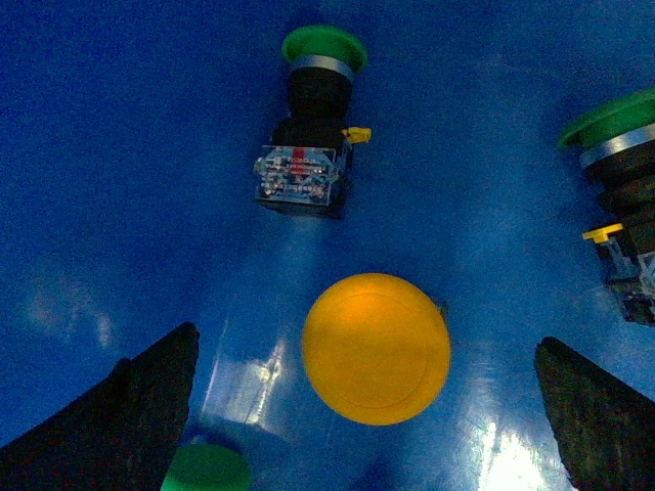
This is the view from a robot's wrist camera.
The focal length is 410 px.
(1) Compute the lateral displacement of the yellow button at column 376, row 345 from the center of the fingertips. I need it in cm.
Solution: right by 0.5
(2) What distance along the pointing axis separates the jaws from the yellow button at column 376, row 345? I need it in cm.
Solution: 0.7
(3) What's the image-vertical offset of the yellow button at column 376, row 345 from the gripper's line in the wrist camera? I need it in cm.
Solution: down by 0.9
